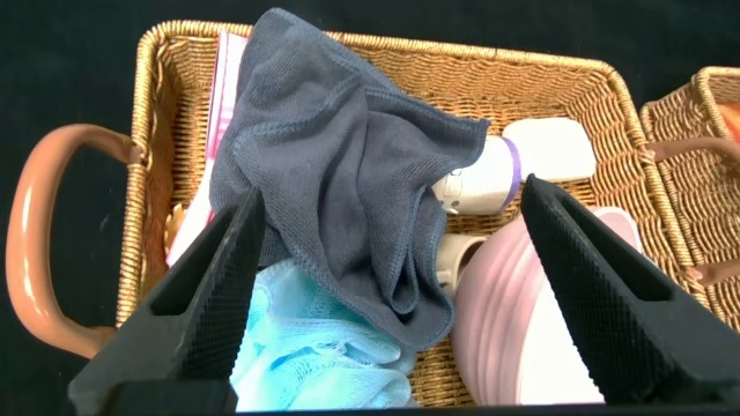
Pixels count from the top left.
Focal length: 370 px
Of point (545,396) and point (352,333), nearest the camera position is point (352,333).
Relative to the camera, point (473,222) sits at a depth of 32 centimeters.
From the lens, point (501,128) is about 37 centimeters away.
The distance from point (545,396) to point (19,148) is 40 centimeters.
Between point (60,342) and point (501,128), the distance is 37 centimeters.
